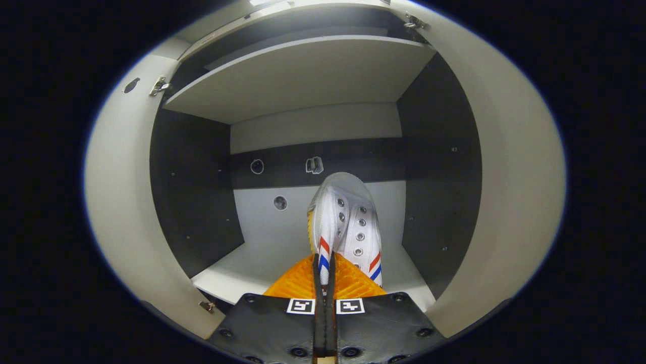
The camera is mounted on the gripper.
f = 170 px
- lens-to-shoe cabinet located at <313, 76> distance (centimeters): 22.5
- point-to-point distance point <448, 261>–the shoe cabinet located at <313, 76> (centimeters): 39.9
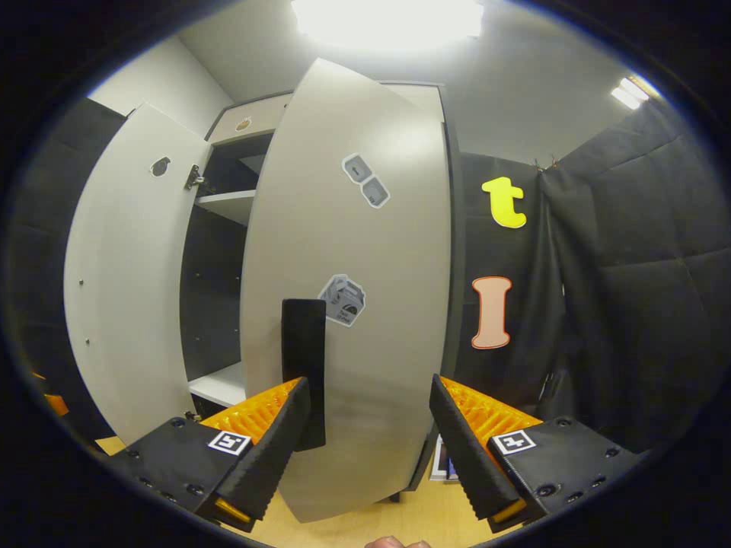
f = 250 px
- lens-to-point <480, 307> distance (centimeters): 77.7
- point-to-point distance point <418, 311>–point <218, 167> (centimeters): 53.8
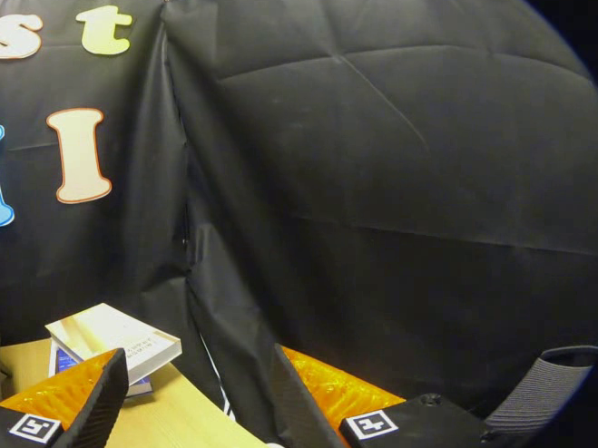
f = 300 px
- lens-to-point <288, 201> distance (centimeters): 61.0
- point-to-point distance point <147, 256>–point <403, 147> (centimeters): 71.5
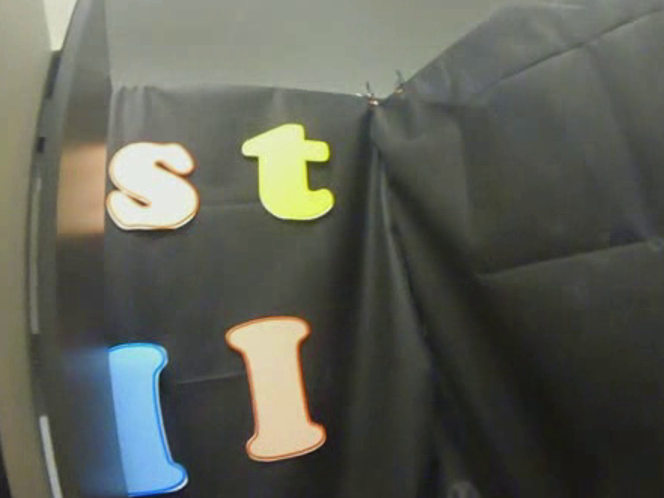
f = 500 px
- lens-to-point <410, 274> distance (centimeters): 99.2
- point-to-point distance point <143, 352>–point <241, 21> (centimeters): 108.5
